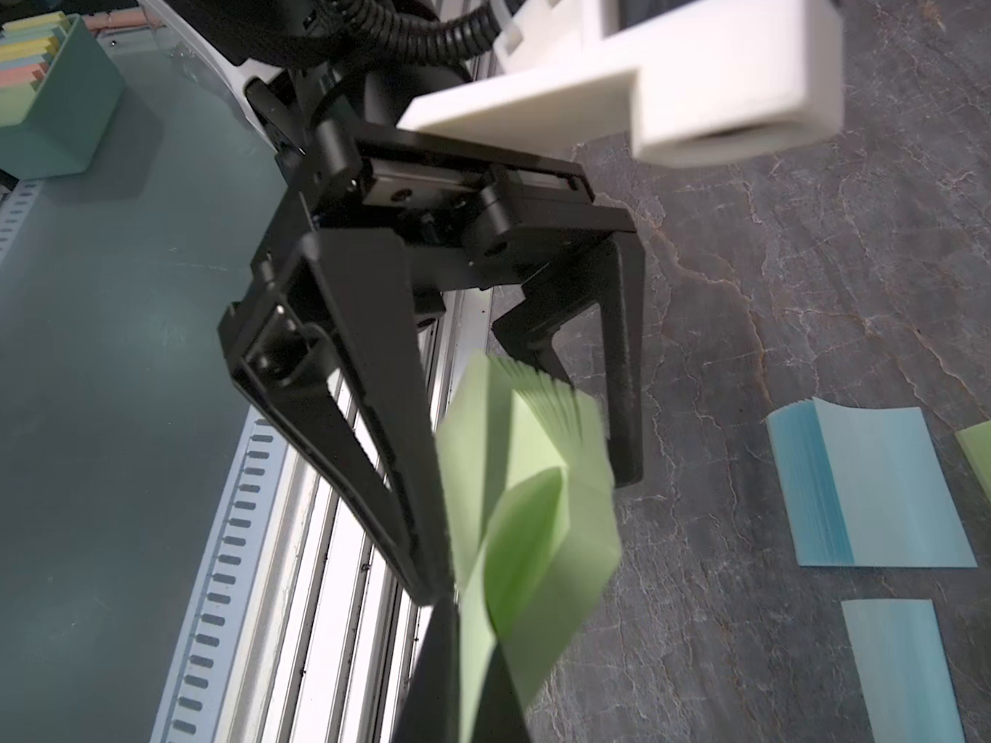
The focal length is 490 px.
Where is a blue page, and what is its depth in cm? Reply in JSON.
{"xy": [894, 636], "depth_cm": 24.3}
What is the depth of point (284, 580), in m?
0.32
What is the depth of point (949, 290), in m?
0.30
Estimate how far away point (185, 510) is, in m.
0.35
